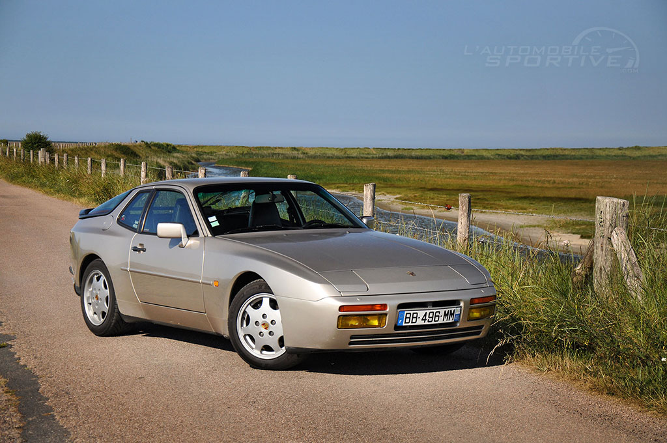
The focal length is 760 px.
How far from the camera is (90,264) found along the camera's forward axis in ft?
23.7

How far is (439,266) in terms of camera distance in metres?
5.80

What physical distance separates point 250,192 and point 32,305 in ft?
10.0

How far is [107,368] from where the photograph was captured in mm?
5812

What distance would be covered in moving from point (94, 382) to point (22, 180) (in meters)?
29.9

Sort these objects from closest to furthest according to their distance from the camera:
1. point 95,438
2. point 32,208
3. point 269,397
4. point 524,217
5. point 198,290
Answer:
point 95,438, point 269,397, point 198,290, point 32,208, point 524,217

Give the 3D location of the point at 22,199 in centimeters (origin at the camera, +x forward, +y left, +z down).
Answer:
(2409, 989, -69)

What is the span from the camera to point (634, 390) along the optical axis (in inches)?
209

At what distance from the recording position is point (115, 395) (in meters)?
5.09

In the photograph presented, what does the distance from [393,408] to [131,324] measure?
9.98 ft

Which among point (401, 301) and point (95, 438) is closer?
point (95, 438)

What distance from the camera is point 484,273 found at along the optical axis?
19.6ft

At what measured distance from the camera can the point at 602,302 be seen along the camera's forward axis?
20.8 feet

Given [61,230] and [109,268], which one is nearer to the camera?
[109,268]

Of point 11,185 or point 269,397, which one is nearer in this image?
point 269,397

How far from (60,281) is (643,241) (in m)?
6.95

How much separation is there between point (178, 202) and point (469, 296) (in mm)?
2776

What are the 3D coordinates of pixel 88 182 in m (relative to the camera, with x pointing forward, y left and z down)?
(24.44, 7.91, -1.25)

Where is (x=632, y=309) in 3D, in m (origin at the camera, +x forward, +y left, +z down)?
(5.91, -2.34, 0.69)

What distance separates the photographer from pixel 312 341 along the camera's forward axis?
5.29 m

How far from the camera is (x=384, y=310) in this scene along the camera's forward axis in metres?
5.24

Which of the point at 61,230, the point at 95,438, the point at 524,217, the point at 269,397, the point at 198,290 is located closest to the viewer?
the point at 95,438

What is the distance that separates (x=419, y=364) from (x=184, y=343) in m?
2.10
